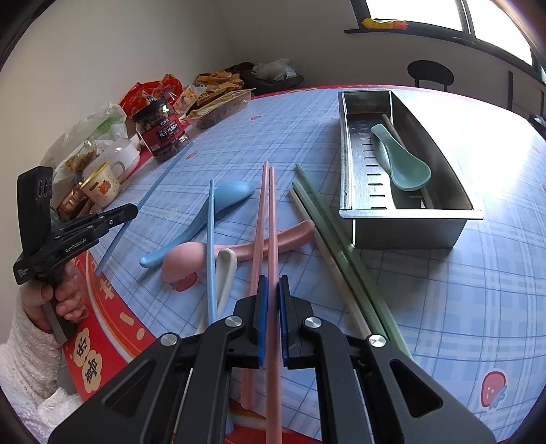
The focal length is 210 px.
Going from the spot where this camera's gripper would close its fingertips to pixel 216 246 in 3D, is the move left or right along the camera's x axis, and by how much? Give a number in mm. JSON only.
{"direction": "left", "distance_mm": 47}

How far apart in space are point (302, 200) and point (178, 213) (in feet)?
0.52

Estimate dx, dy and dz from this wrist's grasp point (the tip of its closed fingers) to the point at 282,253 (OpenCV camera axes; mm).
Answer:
(7, -16, 32)

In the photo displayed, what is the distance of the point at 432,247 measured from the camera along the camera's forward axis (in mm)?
117

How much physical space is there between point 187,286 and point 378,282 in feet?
0.50

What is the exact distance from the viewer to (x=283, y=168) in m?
0.24

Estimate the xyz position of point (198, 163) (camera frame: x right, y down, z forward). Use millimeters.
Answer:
(-127, -110, 337)

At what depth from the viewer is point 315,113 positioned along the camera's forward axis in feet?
1.12

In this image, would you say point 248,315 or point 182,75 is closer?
point 248,315

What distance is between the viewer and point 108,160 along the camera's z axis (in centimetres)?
41.8

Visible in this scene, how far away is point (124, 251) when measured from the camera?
0.782 ft

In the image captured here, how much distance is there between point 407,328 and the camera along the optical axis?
0.09m

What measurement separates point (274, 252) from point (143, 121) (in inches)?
17.32

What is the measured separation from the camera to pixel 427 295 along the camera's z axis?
0.10 meters

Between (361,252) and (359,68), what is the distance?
4.032 feet

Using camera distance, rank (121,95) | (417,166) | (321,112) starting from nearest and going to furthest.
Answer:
1. (417,166)
2. (321,112)
3. (121,95)

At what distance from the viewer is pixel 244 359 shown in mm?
66

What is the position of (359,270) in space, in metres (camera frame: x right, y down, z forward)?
(0.056, 0.028, 0.125)

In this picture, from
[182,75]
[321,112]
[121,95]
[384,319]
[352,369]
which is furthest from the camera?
[182,75]

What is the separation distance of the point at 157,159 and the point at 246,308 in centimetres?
47.0

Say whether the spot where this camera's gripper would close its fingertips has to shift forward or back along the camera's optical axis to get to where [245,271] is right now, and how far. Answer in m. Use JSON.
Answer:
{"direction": "forward", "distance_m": 0.031}

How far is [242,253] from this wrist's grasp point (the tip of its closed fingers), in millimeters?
46

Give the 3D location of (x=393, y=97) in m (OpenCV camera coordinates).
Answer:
(0.191, -0.203, 0.243)

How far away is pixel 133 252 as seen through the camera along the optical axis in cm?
22.8

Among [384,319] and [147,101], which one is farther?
[147,101]

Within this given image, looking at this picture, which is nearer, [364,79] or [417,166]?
[417,166]

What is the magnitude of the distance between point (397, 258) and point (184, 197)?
0.26 meters
